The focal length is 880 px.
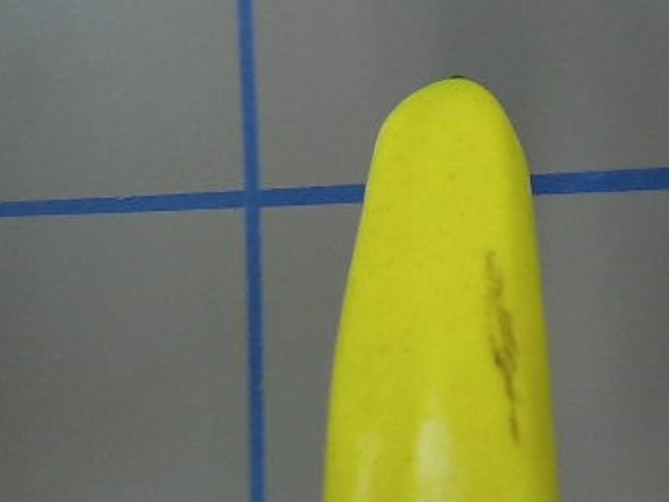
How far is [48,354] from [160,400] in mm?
95

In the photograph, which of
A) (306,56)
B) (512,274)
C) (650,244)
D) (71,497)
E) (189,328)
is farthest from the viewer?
(71,497)

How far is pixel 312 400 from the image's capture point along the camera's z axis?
472 mm

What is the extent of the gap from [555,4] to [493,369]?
30.9 cm

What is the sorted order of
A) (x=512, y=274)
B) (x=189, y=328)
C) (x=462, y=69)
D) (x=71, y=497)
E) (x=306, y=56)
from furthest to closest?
(x=71, y=497) → (x=189, y=328) → (x=306, y=56) → (x=462, y=69) → (x=512, y=274)

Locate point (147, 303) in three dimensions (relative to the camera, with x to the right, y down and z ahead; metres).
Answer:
(-0.111, 0.031, 0.529)

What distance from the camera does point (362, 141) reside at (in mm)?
456

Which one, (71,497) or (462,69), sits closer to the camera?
(462,69)

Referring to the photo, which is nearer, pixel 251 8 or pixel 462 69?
pixel 462 69

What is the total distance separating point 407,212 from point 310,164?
31.8 cm

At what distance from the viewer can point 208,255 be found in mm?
506

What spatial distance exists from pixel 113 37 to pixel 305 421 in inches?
10.38

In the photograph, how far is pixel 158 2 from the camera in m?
0.525

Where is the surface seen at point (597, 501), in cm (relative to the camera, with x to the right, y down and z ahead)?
(11.8, 11.2, 39.7)

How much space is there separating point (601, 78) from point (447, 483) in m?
0.306

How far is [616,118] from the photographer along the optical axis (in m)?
0.390

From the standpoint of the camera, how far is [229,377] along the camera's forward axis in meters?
0.500

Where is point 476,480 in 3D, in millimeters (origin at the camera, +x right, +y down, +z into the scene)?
(21, 33, 129)

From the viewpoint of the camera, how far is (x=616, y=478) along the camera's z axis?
0.393m

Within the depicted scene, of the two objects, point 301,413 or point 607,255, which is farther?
point 301,413

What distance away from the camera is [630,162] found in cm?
38.7

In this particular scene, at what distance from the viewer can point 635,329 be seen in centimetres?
38.7
